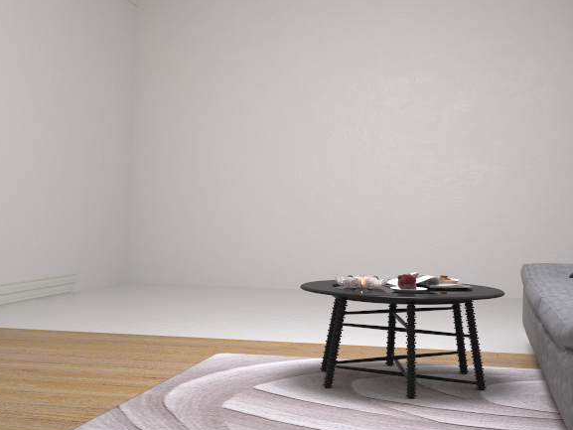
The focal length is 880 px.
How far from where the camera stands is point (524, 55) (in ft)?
28.1

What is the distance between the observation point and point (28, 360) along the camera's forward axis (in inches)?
177

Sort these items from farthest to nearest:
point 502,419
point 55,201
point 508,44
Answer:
point 508,44
point 55,201
point 502,419

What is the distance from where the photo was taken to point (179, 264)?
932 centimetres

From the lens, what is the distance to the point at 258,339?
18.0 feet

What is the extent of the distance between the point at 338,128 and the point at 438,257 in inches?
65.4

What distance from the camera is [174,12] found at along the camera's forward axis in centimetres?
934

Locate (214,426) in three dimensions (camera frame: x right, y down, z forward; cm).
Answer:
(-25, 75, 316)

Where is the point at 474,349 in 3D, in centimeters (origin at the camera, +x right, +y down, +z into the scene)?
(83, 60, 388)

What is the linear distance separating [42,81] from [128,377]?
4.08 metres

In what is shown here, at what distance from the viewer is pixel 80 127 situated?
823cm

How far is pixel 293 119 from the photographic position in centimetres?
906

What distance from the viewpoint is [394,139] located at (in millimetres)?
8838

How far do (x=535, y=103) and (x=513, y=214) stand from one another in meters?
1.12

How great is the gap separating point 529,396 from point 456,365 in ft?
2.52

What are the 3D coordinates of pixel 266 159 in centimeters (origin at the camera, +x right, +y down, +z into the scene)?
(-20, -58, 912)

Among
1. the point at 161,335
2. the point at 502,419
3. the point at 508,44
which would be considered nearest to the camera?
the point at 502,419

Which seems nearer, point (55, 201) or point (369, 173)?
point (55, 201)

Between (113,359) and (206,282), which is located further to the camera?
(206,282)

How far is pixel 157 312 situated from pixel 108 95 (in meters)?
2.89

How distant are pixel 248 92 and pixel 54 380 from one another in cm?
557

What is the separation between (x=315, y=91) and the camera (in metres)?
9.02

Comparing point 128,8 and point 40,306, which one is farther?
point 128,8
